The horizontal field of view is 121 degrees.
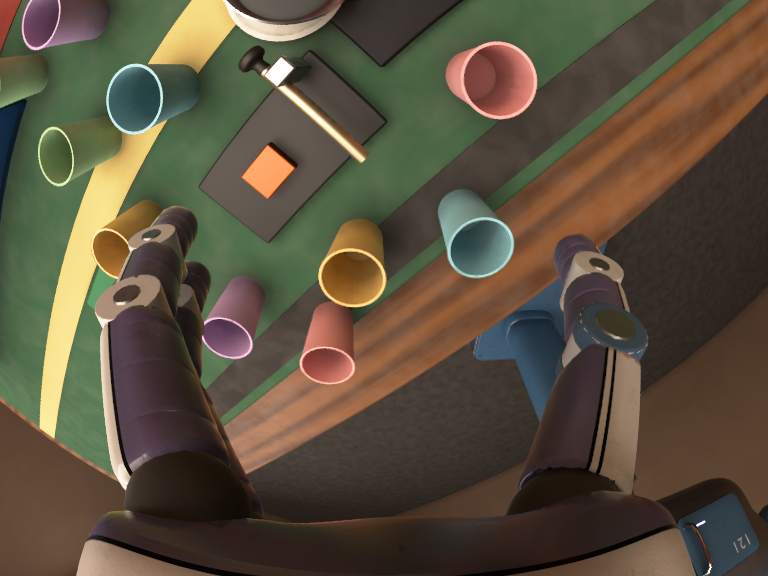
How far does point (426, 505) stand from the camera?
2573 millimetres

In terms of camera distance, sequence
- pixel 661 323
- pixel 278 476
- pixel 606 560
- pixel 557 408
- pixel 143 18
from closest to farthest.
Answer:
pixel 606 560
pixel 557 408
pixel 143 18
pixel 661 323
pixel 278 476

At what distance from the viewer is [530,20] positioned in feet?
0.843

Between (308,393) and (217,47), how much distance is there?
49.0 cm

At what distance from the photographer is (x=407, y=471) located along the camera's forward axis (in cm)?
220.7

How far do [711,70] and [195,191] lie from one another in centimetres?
64.4

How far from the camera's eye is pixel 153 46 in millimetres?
253

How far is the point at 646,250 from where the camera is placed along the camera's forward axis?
4.211ft

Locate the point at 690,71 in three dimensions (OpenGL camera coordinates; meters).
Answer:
(0.371, 0.262, -0.274)

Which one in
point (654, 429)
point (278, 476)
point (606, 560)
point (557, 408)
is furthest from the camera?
point (278, 476)

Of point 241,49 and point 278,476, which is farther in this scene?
point 278,476

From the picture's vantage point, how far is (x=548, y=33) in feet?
0.863

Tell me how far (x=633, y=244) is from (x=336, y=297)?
144.2 cm

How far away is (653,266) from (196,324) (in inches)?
69.73

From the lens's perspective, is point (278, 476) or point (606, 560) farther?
point (278, 476)

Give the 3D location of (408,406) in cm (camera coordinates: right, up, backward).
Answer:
(12.4, -59.9, -177.8)

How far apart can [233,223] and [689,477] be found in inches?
93.20

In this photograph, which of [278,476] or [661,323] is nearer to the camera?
[661,323]

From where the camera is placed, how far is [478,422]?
6.222 feet

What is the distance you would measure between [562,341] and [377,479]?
5.967ft

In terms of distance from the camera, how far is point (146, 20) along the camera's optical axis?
23.5 cm

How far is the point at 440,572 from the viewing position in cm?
2.5

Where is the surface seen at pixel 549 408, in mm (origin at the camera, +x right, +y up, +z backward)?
(34, -25, -67)
